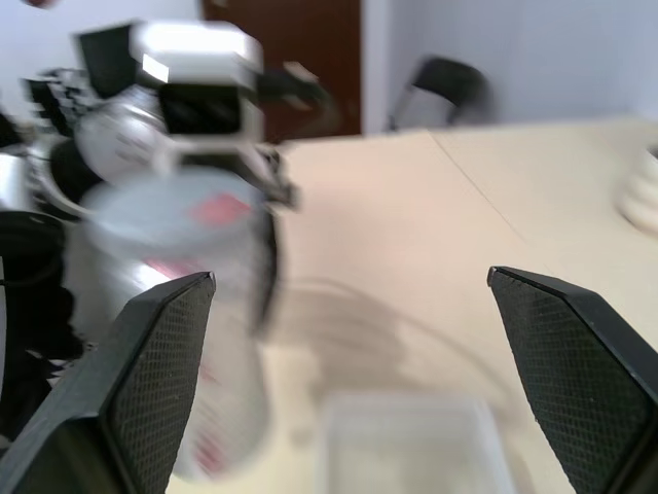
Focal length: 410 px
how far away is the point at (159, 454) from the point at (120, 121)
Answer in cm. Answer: 24.8 centimetres
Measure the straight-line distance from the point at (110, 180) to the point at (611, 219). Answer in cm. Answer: 51.7 centimetres
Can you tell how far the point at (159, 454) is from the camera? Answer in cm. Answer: 6.9 centimetres
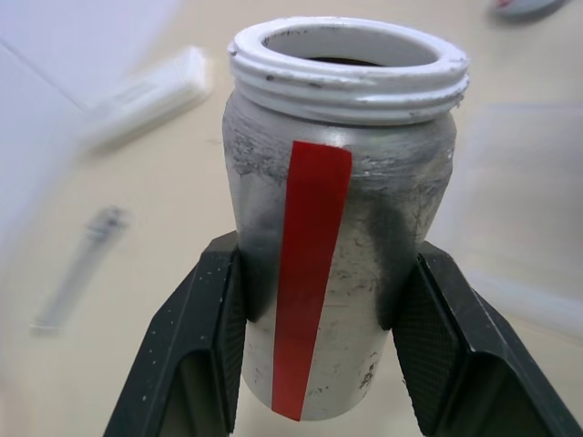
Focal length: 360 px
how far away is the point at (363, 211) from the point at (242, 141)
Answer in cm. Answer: 2.4 centimetres
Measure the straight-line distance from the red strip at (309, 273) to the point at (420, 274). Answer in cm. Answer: 2.4 centimetres
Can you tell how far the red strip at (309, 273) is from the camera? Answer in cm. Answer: 6.7 centimetres
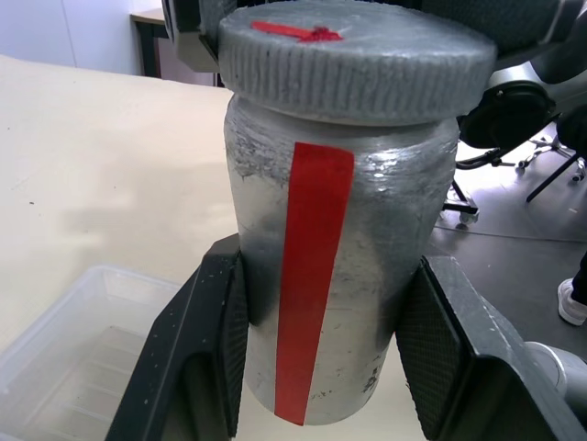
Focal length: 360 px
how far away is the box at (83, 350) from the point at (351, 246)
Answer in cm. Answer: 22.2 centimetres
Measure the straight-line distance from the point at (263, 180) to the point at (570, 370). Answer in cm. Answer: 42.7 centimetres
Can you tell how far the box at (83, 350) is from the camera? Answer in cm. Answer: 21.9 centimetres
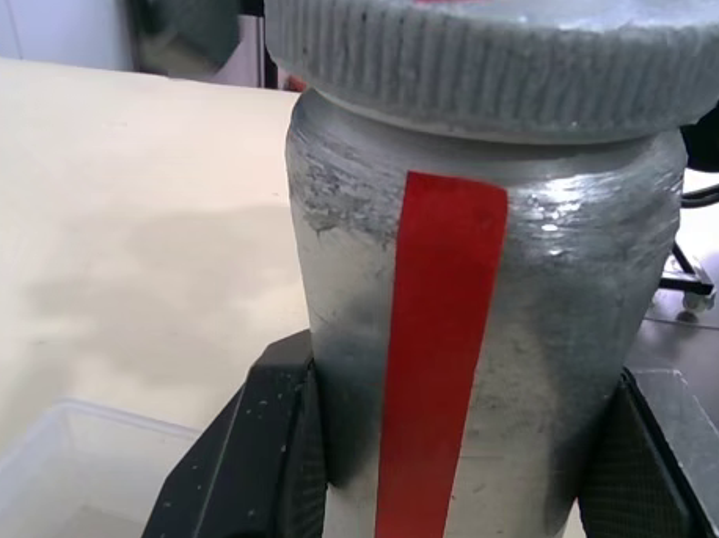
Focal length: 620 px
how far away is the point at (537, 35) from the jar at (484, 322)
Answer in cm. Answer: 2.7 centimetres
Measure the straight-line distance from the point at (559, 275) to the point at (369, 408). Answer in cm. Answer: 2.7 centimetres
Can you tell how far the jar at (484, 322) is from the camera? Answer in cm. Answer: 6.1 centimetres
